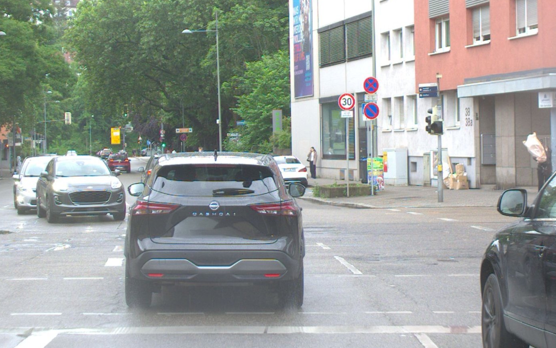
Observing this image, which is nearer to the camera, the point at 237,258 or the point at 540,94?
the point at 237,258

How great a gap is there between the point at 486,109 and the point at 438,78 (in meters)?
4.06

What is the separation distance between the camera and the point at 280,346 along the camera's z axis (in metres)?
11.7

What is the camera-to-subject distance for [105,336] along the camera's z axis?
12.1m

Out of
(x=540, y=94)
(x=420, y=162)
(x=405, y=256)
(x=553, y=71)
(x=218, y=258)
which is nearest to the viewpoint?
(x=218, y=258)

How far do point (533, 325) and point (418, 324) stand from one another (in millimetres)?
4145

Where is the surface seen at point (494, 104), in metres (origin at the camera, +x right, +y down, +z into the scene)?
(7.54, -2.39, 47.96)

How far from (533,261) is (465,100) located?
42.3m

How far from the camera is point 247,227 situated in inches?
509

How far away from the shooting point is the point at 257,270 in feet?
42.7

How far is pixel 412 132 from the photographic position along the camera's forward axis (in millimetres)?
56378

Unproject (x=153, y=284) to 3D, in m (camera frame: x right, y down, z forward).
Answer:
(-1.18, 1.04, 13.05)

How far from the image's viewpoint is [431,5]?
172ft

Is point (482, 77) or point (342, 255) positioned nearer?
point (342, 255)

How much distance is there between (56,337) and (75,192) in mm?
19528

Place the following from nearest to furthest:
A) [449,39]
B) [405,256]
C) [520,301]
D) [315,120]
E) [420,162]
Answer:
[520,301] < [405,256] < [449,39] < [420,162] < [315,120]

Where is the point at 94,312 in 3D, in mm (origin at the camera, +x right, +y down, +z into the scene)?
(-1861, 1392, 13936)

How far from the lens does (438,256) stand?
2101cm

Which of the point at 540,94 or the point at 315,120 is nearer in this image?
the point at 540,94

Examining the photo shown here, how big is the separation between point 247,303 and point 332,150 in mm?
56967

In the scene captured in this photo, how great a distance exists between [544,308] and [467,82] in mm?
40689

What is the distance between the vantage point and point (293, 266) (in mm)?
13050

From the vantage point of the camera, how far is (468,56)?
48.8 m
